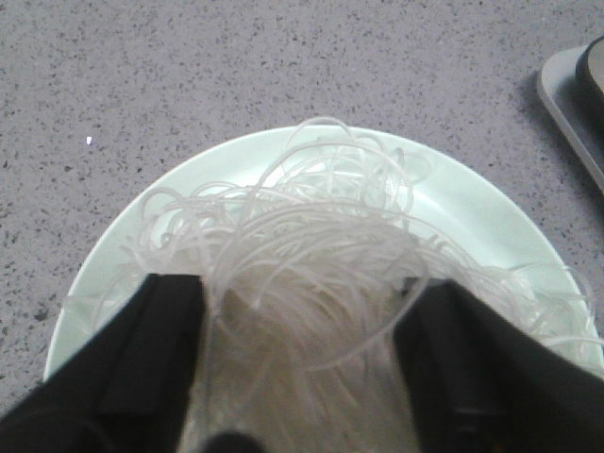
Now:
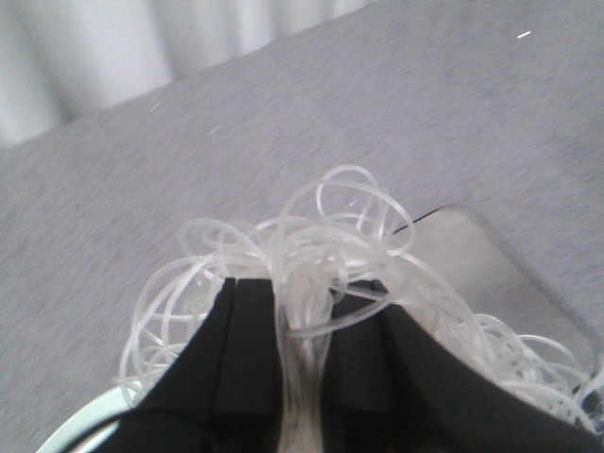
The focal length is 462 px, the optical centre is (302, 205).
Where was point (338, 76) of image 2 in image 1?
out of view
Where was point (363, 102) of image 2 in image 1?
out of view
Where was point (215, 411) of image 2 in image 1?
on the gripper
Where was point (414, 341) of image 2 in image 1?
on the gripper
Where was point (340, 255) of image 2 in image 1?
moved
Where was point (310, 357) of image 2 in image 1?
moved
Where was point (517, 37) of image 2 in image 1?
out of view
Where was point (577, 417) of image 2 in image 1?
out of view
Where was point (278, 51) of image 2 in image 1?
out of view
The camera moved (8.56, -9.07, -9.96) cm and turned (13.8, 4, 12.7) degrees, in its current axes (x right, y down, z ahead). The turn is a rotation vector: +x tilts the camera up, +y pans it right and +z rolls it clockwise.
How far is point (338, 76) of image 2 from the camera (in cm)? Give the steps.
Match in image 1: out of view, so can't triangulate
Estimated depth ~ 52.0 cm
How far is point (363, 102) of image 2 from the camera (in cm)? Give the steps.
Match in image 1: out of view, so can't triangulate
Estimated depth ~ 48.9 cm
